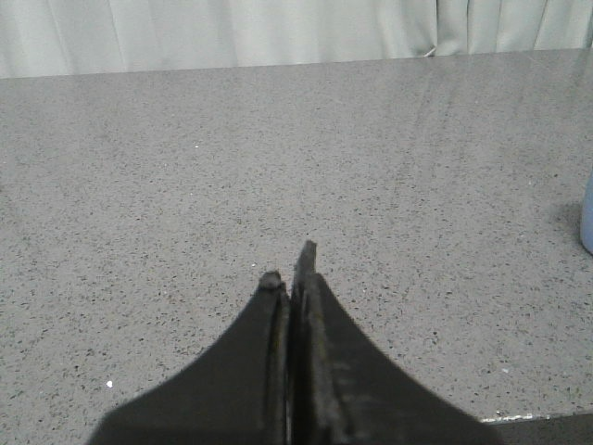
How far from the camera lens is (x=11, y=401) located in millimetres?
283

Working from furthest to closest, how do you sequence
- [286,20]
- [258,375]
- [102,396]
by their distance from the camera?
[286,20], [102,396], [258,375]

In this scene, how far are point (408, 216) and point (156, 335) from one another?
0.792 feet

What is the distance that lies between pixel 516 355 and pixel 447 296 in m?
0.061

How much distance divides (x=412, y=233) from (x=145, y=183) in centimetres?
28.1

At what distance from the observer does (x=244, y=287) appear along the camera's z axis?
357 mm

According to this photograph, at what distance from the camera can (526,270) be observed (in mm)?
363

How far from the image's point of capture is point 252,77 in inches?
29.17

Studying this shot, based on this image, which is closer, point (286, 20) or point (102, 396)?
point (102, 396)

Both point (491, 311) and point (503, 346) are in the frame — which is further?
point (491, 311)

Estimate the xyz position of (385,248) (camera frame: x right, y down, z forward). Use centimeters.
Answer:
(7.6, 4.0, 38.9)

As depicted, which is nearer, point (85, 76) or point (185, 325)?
point (185, 325)

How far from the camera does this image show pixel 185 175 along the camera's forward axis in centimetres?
49.6

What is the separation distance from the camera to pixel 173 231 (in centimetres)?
41.8

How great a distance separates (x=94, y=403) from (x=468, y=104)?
56.1cm

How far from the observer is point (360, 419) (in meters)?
0.060

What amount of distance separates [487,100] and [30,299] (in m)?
0.588

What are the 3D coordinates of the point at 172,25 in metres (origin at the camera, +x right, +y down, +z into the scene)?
(-0.201, -0.284, 0.738)

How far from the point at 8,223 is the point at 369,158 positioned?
1.215 feet

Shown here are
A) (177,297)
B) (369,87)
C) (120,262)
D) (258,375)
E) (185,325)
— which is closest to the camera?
(258,375)

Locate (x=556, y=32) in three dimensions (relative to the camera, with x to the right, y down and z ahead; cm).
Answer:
(44.9, -29.2, 79.3)

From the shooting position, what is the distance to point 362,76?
0.725 metres

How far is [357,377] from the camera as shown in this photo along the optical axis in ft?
0.236
